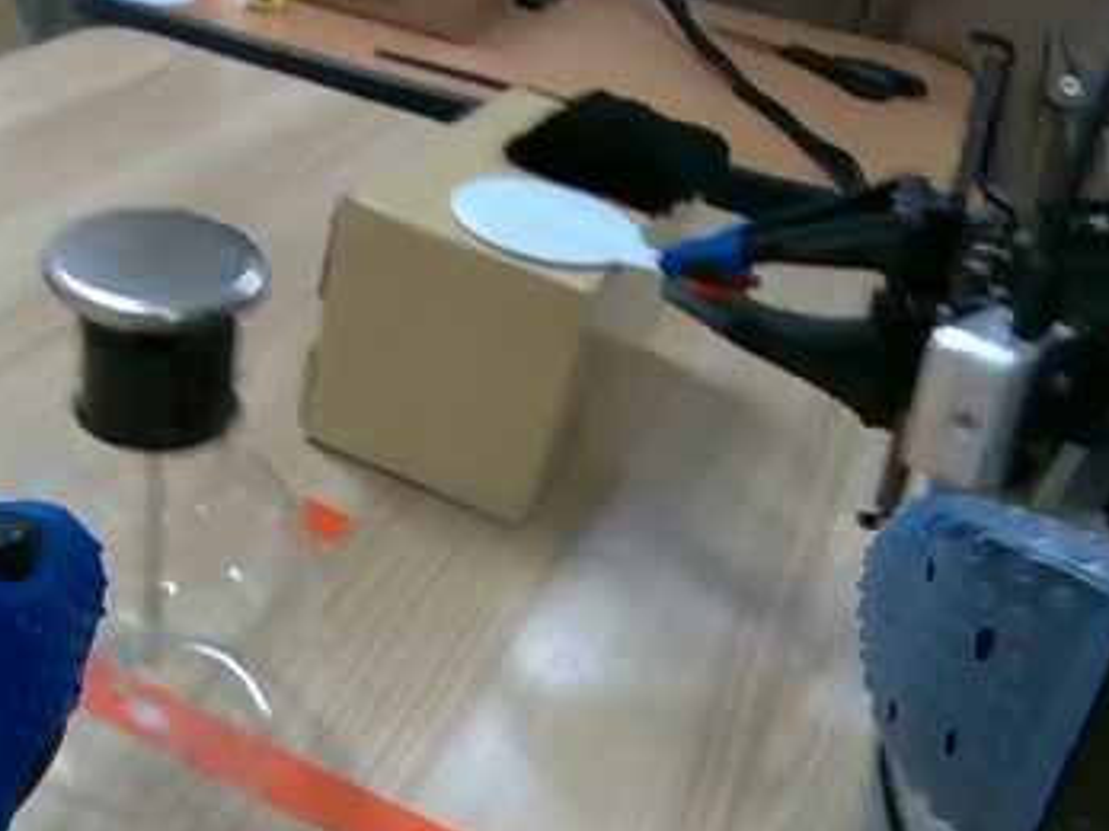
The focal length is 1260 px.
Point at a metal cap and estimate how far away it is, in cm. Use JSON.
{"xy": [135, 270], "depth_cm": 27.6}
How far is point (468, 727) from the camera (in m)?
0.40
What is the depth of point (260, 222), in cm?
66.1
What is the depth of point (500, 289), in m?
0.43
